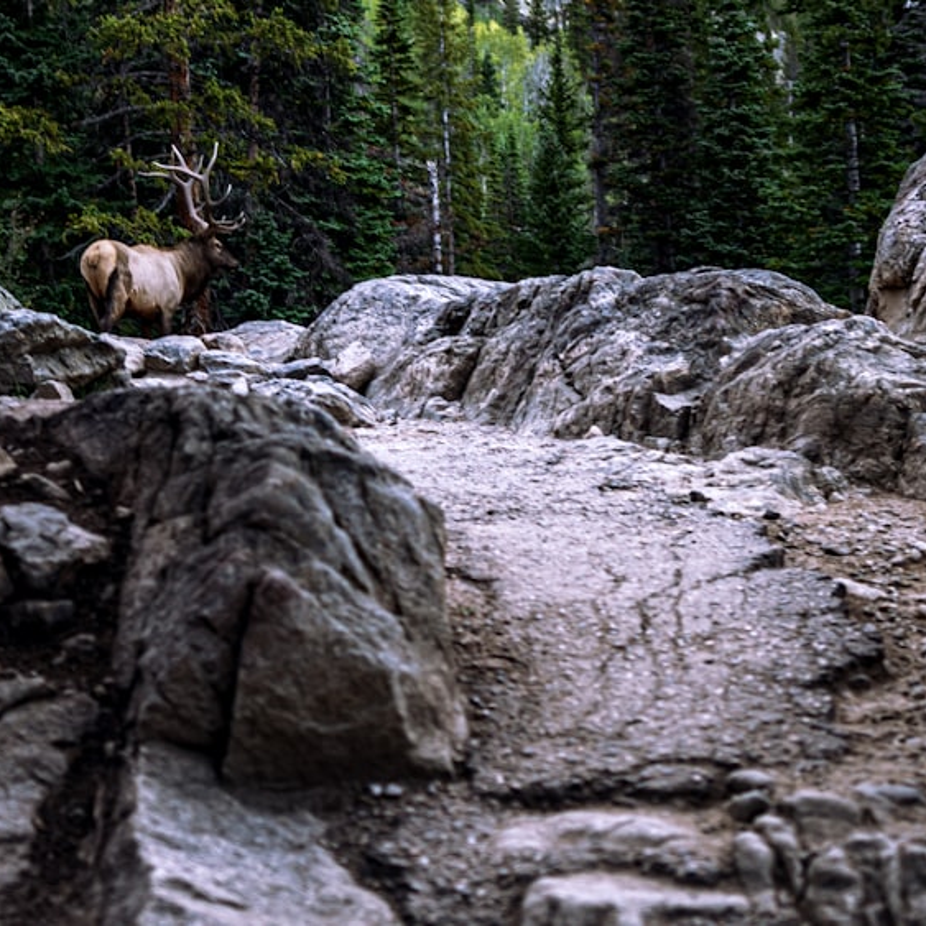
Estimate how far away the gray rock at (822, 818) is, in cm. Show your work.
Opposite edges: (778, 808), (863, 808)
Actual size ≈ 24.0 cm
Size in the image = 863 - 778 = 85 px
Focal length ≈ 1100 px
Distance from the camera = focal length · actual size / size in the image = 1100 · 24.0 / 85 = 310.6 cm
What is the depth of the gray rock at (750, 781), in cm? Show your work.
Opposite edges: (725, 781), (775, 778)
Actual size ≈ 15.3 cm
Size in the image = √((775 - 725)² + (781 - 778)²) = 50 px
Distance from the camera = focal length · actual size / size in the image = 1100 · 15.3 / 50 = 336.6 cm
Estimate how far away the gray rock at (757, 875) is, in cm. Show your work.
Opposite edges: (754, 831), (755, 903)
Actual size ≈ 19.4 cm
Size in the image = √((755 - 754)² + (903 - 831)²) = 72 px
Distance from the camera = focal length · actual size / size in the image = 1100 · 19.4 / 72 = 296.4 cm
